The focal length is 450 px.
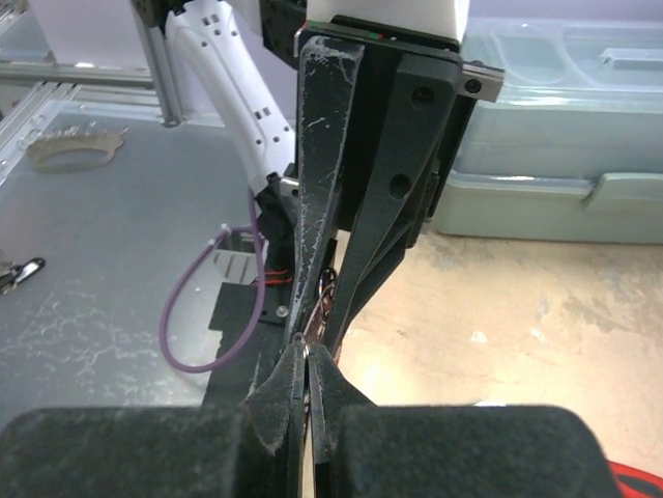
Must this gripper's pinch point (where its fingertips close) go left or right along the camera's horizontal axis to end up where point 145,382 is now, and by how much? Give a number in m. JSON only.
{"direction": "left", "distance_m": 0.192}

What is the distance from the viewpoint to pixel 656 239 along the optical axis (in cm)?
60.4

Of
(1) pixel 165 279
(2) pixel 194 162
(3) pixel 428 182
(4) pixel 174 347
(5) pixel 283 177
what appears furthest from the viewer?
(2) pixel 194 162

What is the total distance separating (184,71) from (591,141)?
58.0cm

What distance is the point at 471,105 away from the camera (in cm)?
18.1

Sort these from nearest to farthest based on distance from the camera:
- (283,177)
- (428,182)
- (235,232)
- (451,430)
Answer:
(451,430)
(428,182)
(283,177)
(235,232)

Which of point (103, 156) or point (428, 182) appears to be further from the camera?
point (103, 156)

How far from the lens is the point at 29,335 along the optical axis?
500 millimetres

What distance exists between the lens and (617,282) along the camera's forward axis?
1.897ft

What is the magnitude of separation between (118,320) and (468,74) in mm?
485

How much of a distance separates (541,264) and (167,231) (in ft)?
1.63

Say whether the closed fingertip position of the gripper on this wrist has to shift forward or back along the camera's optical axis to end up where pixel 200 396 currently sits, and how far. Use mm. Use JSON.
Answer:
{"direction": "forward", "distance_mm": 317}

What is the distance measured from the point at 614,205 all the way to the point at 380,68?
1.603ft

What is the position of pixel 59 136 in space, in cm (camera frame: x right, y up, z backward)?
(-44.1, 18.2, -70.9)

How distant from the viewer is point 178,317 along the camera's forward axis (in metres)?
0.52

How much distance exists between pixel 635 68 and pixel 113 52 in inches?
34.14

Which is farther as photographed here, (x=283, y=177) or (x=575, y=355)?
(x=575, y=355)

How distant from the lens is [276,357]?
497 mm

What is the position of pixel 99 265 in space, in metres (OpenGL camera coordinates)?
(-0.299, -0.021, -0.565)

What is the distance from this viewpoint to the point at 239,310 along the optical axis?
0.53 metres

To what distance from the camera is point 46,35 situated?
2.895ft

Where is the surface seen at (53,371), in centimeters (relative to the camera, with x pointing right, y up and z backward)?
(-30.5, -13.4, -47.5)

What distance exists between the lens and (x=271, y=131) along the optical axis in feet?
1.50

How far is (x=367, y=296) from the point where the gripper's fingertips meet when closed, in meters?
0.07

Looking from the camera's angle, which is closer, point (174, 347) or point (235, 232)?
point (174, 347)

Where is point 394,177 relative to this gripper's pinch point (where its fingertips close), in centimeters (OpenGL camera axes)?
(3.1, 5.5, -2.3)

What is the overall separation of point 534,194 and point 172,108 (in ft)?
1.86
